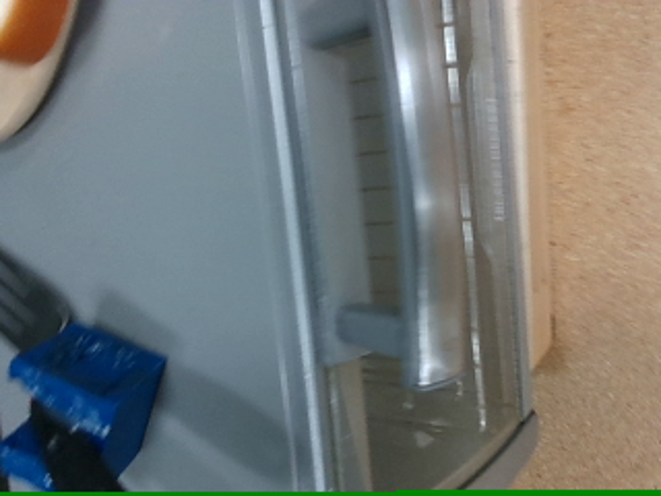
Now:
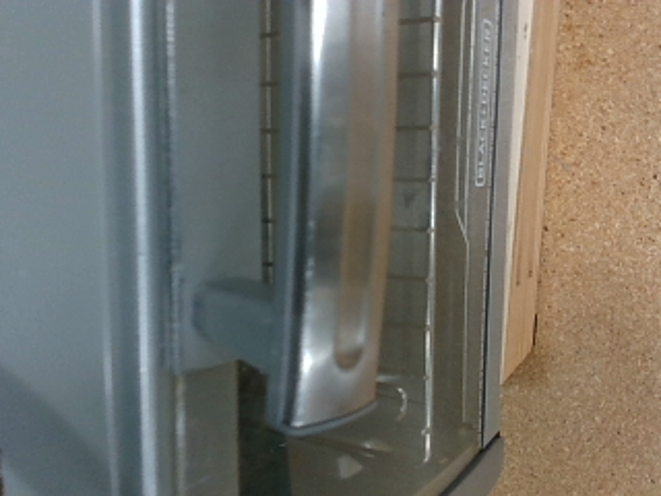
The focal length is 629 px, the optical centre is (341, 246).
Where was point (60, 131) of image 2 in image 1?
[239, 219]
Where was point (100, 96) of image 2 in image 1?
[267, 196]
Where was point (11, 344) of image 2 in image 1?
[205, 361]
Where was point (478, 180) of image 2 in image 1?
[496, 215]
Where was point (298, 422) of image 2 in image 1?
[424, 382]
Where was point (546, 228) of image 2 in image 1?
[552, 243]
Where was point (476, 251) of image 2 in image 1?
[501, 268]
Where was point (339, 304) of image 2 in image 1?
[442, 309]
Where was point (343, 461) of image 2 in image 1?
[419, 435]
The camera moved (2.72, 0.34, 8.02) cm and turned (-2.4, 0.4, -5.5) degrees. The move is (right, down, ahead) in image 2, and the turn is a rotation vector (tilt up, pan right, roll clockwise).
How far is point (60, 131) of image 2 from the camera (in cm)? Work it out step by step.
Same point in image 1: (239, 219)
Lens distortion: small
With the camera's turn undone = (239, 219) rotated by (2.4, -0.4, 5.5) degrees = (239, 183)
Shift in x = 239 - 60 = 179 px
Pixels from centre = 239 - 341 = -102 px
Depth = (focal length × move right - pixels from centre × move ahead) / shift = (629 × 2.72 - (-102) × 8.02) / 179 = (1710.88 - (-818.04)) / 179 = 2528.92 / 179 = 14.1 cm
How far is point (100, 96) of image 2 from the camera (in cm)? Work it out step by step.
Same point in image 1: (267, 196)
Lens distortion: small
With the camera's turn undone = (267, 196) rotated by (2.4, -0.4, 5.5) degrees = (269, 162)
Shift in x = 269 - 100 = 169 px
Pixels from centre = 269 - 341 = -72 px
Depth = (focal length × move right - pixels from centre × move ahead) / shift = (629 × 2.72 - (-72) × 8.02) / 169 = (1710.88 - (-577.44)) / 169 = 2288.32 / 169 = 13.5 cm
